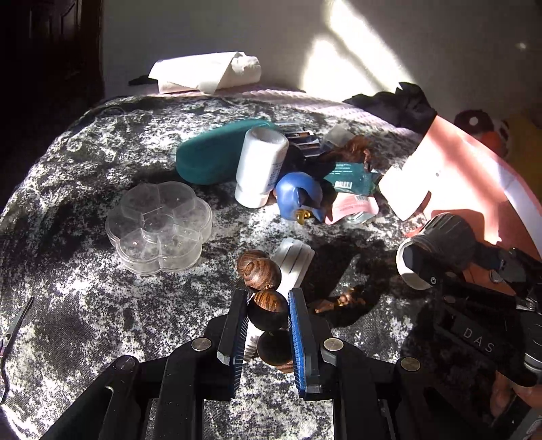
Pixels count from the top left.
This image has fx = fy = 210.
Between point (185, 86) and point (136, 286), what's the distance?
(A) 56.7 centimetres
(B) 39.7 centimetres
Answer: (B)
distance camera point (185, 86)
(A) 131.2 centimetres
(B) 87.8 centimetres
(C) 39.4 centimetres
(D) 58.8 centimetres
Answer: (C)
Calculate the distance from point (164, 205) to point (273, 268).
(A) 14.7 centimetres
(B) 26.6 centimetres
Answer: (A)
